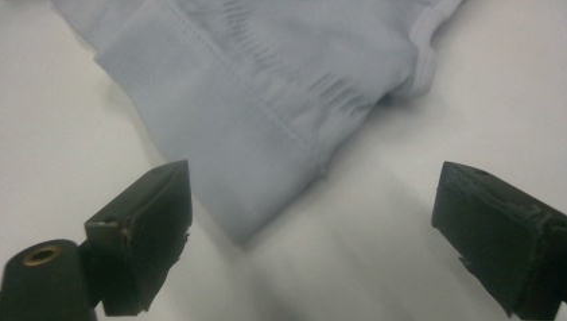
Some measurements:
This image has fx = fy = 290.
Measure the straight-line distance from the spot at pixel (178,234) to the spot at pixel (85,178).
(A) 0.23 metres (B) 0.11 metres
(B)
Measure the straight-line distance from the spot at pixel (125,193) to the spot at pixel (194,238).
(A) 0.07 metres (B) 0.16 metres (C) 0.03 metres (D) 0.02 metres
(A)
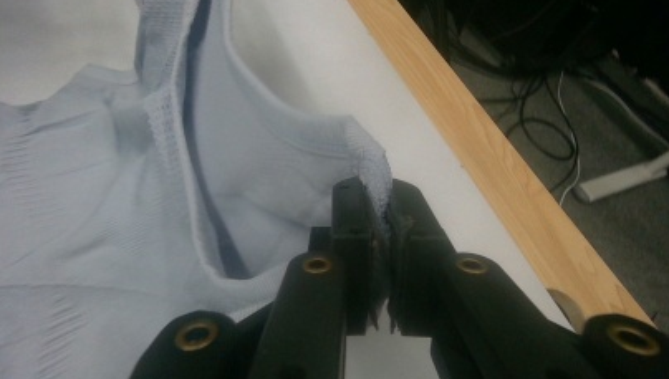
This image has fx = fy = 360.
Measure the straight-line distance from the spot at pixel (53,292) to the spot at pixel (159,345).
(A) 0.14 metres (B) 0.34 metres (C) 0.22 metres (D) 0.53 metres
(C)
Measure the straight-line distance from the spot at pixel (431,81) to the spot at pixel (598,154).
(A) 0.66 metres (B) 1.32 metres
(B)
